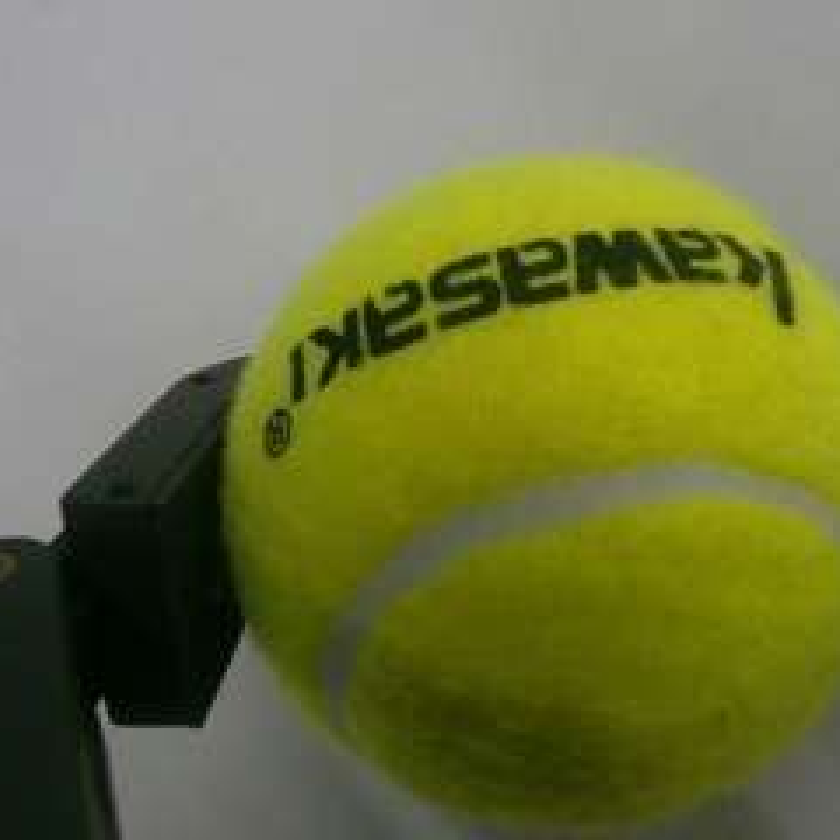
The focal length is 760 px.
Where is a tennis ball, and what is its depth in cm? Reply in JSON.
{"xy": [561, 460], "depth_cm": 5.5}
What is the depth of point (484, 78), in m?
0.133
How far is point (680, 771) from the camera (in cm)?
6.2
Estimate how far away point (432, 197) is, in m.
0.067
